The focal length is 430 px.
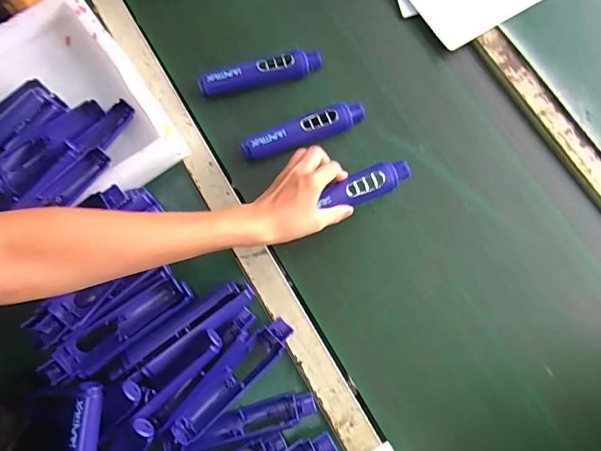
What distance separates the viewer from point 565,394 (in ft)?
1.720

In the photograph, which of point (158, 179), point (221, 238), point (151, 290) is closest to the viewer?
point (221, 238)

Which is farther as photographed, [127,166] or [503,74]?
[503,74]

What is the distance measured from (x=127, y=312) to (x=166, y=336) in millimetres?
58

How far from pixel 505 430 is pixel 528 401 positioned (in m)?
0.045

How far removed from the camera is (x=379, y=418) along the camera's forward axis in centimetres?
53.2

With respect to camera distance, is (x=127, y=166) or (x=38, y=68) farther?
(x=38, y=68)

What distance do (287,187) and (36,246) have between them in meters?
0.245

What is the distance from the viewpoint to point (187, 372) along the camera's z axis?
0.488 metres

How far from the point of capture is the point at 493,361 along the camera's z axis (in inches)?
21.20

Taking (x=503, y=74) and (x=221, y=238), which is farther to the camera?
(x=503, y=74)

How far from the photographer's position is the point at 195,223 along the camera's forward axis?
0.416 metres

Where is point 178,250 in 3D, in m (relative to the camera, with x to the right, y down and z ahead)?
(-0.116, 0.023, 0.407)

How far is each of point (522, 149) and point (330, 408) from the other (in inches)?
17.18

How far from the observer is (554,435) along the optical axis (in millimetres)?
509

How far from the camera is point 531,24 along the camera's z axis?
0.629 m

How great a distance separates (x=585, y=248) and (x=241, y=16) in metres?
0.667

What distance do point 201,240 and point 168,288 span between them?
0.143m

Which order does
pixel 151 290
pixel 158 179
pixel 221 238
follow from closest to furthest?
pixel 221 238
pixel 151 290
pixel 158 179

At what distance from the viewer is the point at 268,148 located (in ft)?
1.896

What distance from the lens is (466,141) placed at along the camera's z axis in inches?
24.79

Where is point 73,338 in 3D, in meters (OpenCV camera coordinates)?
(-0.262, 0.130, 0.497)

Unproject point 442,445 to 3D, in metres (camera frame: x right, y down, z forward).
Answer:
(0.172, 0.266, 0.522)
